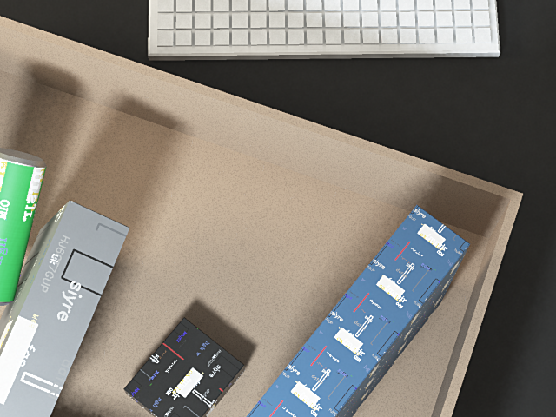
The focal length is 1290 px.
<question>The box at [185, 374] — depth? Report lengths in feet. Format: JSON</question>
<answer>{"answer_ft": 3.9}</answer>
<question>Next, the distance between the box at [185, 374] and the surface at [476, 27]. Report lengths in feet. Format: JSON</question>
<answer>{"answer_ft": 1.5}</answer>
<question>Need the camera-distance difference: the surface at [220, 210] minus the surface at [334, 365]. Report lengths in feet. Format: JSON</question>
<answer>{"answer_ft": 0.8}</answer>
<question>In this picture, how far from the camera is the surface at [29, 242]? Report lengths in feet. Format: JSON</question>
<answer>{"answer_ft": 4.1}</answer>
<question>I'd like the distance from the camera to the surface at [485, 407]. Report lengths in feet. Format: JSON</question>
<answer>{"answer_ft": 4.0}</answer>
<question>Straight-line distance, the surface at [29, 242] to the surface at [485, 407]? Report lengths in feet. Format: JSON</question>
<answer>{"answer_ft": 1.5}</answer>
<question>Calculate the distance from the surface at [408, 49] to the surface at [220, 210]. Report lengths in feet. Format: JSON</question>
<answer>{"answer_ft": 0.8}</answer>
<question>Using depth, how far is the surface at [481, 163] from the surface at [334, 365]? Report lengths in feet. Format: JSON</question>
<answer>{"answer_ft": 1.2}</answer>
